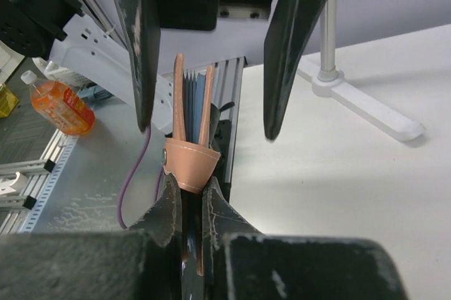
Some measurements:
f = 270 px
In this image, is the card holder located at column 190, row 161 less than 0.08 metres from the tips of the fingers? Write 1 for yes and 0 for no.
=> 1
